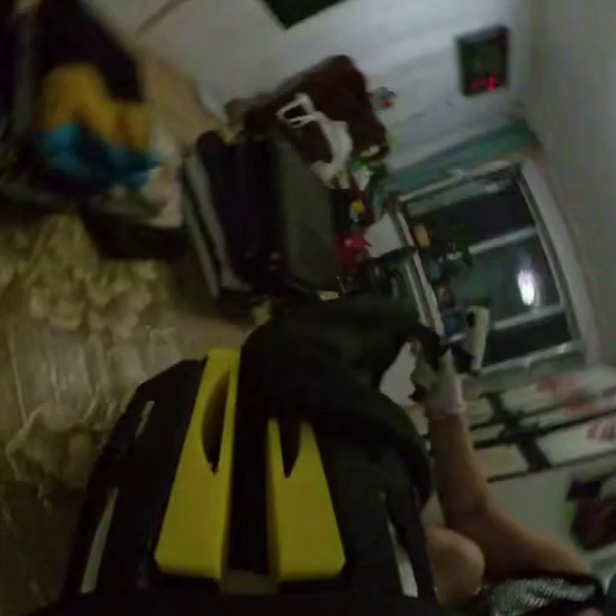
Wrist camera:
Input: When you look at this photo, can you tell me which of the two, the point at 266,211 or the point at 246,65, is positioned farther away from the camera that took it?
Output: I think the point at 246,65.
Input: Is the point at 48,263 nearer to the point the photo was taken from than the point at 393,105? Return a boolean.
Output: True
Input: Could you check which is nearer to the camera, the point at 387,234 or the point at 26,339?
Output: Looks like the point at 26,339.
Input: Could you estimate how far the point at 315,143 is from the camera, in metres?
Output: About 3.19 meters from the camera.
